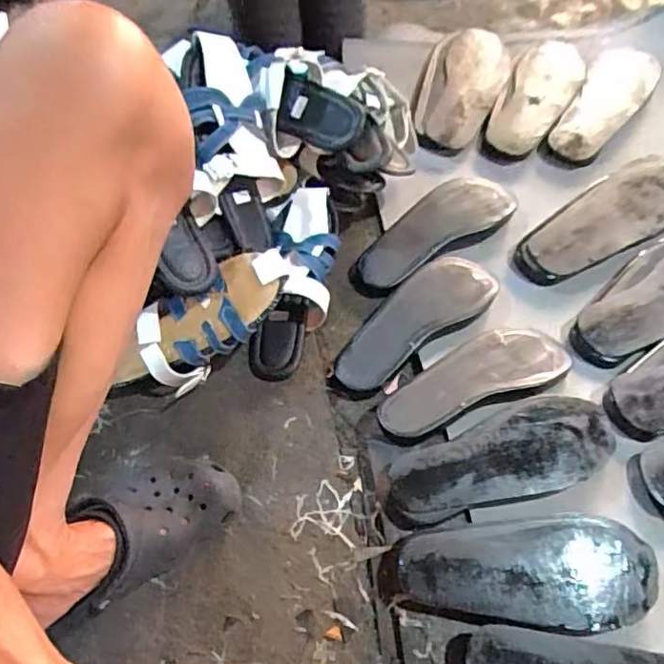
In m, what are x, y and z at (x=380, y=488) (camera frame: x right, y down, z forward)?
(0.050, 0.167, 0.580)

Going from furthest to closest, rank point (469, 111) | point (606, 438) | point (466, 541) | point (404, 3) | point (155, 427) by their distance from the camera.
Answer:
1. point (404, 3)
2. point (469, 111)
3. point (155, 427)
4. point (606, 438)
5. point (466, 541)

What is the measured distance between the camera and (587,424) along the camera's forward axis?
1.909 feet

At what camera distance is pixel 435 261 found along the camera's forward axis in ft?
2.398

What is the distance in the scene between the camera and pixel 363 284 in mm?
742

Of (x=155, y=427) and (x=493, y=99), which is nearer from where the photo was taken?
(x=155, y=427)

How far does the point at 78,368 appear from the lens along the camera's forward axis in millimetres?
400

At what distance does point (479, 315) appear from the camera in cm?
69.4

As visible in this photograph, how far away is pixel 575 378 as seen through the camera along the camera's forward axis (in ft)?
2.102

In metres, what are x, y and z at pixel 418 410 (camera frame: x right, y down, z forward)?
(0.091, 0.088, 0.603)

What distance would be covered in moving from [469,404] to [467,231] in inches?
9.91

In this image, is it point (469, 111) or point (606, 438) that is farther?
point (469, 111)

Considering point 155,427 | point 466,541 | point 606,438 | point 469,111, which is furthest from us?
point 469,111

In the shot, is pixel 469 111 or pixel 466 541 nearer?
pixel 466 541

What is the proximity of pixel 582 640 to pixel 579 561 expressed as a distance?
69 millimetres

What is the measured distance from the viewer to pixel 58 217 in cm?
36.0

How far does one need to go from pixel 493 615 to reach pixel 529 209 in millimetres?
519

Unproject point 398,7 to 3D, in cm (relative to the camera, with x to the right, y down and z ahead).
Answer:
(10.4, -50.3, 102.3)

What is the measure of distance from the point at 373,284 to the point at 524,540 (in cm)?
35.8

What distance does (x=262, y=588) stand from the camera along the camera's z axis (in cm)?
53.6

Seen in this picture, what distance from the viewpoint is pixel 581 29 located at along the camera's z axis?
98.6 cm

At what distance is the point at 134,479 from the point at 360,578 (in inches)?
10.08

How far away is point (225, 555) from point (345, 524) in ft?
0.421
